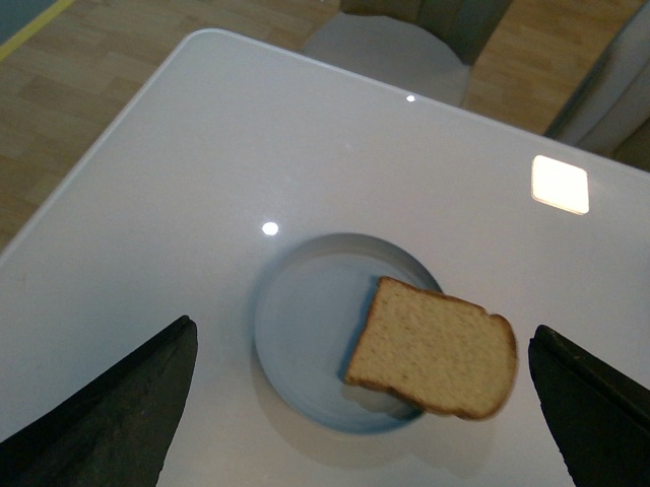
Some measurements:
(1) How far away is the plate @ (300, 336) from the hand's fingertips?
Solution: ~12.1 inches
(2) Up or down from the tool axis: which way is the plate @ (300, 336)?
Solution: down
